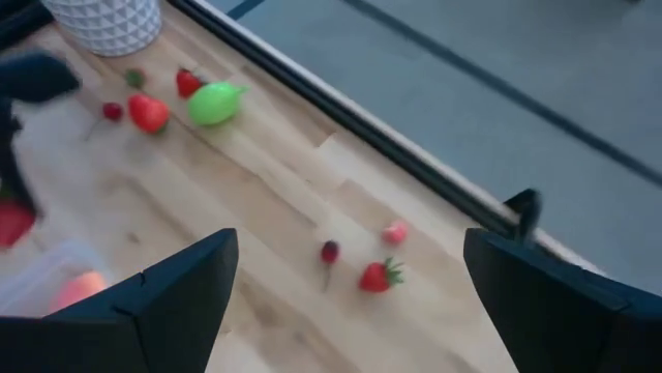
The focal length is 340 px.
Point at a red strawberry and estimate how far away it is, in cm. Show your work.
Position in the image: (380, 278)
Edge pixels: (359, 283), (398, 270)
Apparent size = √((398 − 359)² + (283 − 270)²) = 41 px
True size ≈ 4.5 cm
Depth = focal length × true size ÷ apparent size = 340 × 4.5 ÷ 41 = 37.3 cm
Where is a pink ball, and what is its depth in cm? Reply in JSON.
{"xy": [394, 234], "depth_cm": 38.2}
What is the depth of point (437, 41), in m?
1.684
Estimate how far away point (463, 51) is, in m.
1.666
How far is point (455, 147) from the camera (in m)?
1.422
